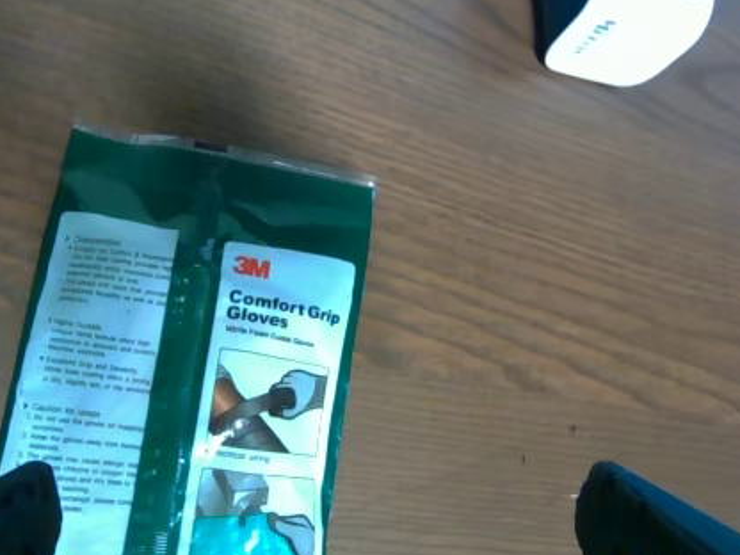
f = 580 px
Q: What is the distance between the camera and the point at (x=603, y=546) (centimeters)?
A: around 9.2 centimeters
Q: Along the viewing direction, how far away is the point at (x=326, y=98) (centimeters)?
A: around 31.0 centimeters
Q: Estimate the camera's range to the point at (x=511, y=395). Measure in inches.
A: around 12.5 inches
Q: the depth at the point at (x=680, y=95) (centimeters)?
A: around 44.4 centimeters
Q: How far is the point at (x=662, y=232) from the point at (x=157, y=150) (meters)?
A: around 0.325 meters
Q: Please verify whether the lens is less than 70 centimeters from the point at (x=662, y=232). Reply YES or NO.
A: YES
